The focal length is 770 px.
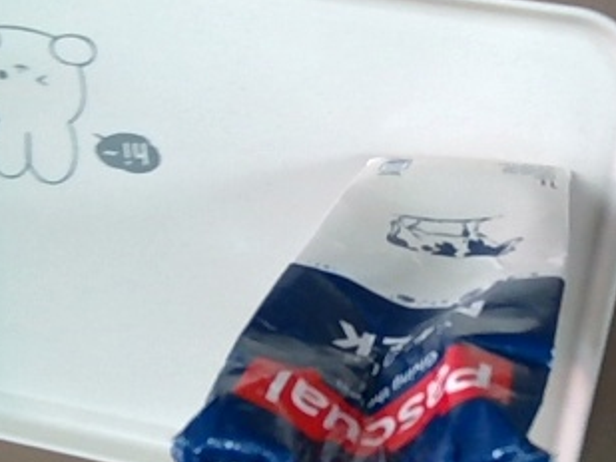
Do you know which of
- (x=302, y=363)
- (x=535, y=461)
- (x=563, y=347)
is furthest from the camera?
(x=563, y=347)

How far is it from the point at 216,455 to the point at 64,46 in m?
0.256

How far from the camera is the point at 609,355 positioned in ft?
0.956

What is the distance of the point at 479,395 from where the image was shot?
0.364 ft

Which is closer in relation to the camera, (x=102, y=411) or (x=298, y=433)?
(x=298, y=433)

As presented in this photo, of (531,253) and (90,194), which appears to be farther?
(90,194)

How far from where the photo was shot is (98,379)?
0.362 meters

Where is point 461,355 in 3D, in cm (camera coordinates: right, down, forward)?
(2.4, 2.0, 12.0)

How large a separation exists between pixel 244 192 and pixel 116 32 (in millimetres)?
78

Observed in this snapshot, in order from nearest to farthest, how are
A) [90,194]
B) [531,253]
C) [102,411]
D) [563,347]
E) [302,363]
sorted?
[302,363] < [531,253] < [563,347] < [90,194] < [102,411]

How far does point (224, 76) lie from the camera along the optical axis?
311 millimetres

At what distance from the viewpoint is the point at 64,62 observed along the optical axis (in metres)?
0.330

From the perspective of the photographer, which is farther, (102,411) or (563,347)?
(102,411)

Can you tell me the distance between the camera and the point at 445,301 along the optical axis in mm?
149

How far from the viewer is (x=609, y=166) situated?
0.874ft

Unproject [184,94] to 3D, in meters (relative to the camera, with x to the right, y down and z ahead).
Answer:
(-0.047, -0.053, 0.318)

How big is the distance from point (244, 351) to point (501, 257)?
7.0 cm

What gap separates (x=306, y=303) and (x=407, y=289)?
2.2cm

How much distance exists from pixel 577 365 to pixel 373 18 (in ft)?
0.501

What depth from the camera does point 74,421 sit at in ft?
1.224

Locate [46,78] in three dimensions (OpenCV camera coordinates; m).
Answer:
(-0.103, -0.061, 0.334)

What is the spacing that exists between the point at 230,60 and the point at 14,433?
0.206 meters

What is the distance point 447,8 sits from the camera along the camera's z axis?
0.912ft
